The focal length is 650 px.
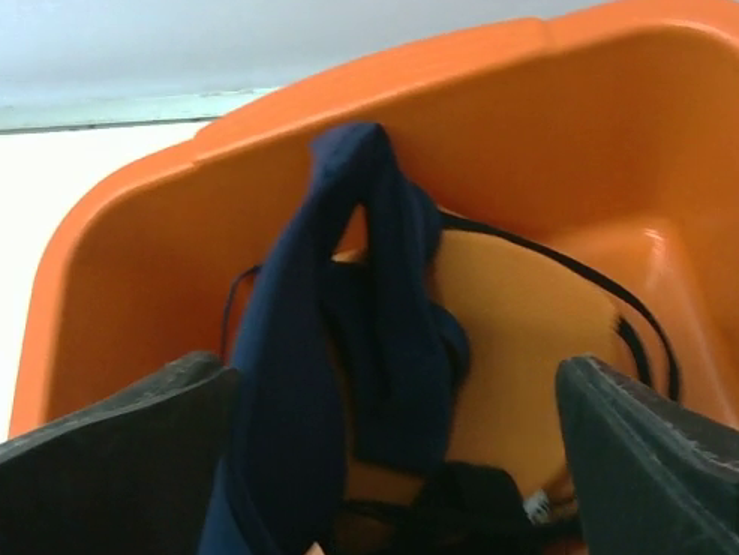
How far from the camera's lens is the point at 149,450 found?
10.7cm

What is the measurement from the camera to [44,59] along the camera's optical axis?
46.9 cm

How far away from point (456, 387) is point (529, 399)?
28 millimetres

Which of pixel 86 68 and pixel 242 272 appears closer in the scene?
pixel 242 272

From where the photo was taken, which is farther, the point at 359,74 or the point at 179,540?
the point at 359,74

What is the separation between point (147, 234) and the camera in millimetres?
275

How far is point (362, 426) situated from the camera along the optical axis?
0.248m

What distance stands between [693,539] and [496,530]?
0.138 meters

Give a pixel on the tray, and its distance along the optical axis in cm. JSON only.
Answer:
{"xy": [703, 98], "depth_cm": 21.6}

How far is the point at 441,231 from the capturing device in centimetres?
24.9

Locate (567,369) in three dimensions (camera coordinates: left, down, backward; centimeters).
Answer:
(-4.4, 2.0, -14.2)

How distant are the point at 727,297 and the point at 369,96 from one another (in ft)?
0.507

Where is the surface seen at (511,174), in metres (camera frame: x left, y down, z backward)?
(-0.059, -0.042, -0.267)

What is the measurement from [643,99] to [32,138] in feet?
1.398

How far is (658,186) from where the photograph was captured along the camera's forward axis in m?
0.267

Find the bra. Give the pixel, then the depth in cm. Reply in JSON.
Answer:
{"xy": [359, 293], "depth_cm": 25.1}

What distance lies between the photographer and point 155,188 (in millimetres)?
261

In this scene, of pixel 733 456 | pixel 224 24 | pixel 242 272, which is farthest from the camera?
pixel 224 24

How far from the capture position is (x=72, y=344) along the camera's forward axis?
0.247 metres
